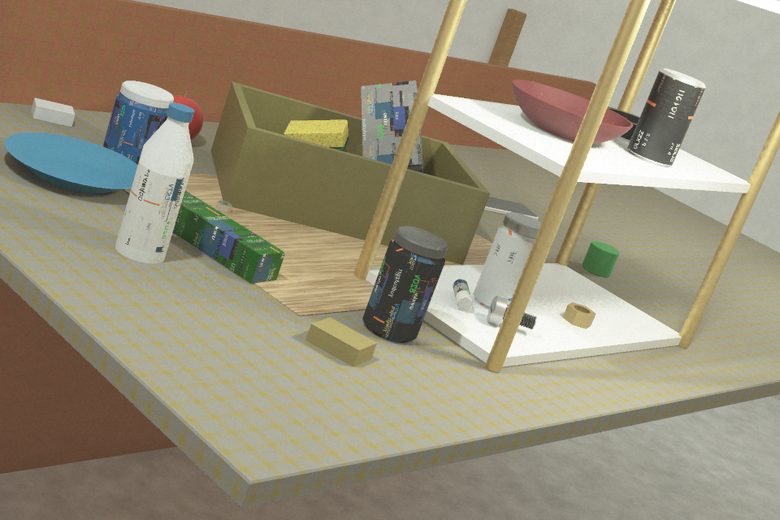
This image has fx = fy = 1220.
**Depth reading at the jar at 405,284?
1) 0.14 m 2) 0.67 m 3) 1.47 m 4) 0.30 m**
3)

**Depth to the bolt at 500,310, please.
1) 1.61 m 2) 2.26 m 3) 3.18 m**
1)

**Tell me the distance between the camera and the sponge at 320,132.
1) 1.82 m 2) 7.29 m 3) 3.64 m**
1)

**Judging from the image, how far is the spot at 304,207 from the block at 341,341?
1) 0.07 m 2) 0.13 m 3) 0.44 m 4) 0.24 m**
3)

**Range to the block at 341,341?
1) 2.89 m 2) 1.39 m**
2)

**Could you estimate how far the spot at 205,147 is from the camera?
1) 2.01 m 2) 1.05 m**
1)

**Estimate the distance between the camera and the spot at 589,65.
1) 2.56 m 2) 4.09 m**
2)

